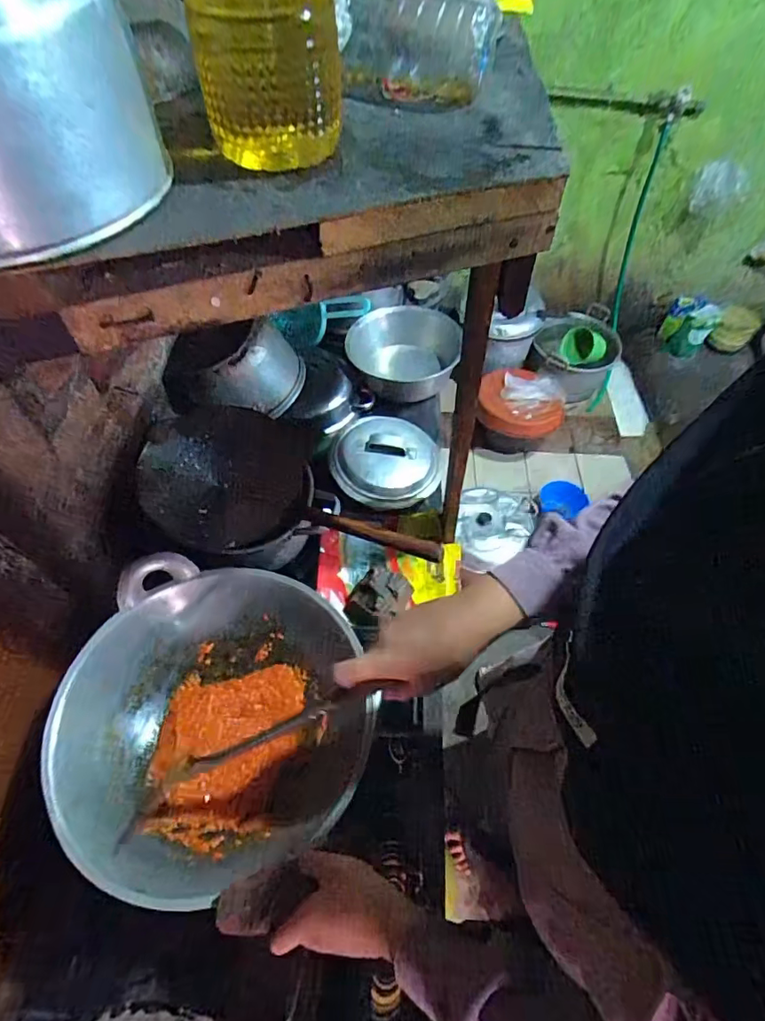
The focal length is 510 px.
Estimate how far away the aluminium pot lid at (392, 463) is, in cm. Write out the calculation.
Opposite edges: (328, 462), (441, 462)
Physical size ≈ 21.5 cm
Apparent size = 441 − 328 = 113 px
Distance = focal length × physical size ÷ apparent size = 510 × 21.5 ÷ 113 = 97.0 cm
